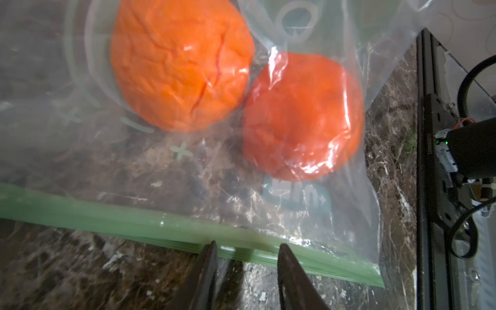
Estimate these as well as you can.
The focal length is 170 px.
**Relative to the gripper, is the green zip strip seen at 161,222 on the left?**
yes

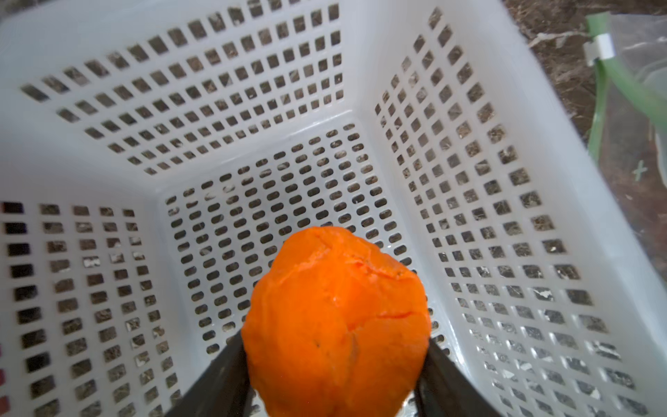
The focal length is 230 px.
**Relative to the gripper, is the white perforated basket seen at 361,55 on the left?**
no

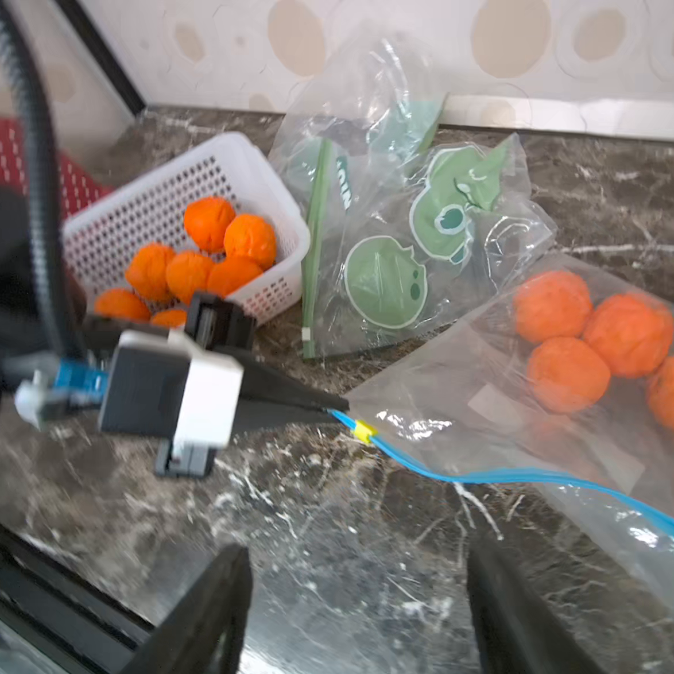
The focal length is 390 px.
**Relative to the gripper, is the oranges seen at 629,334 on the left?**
no

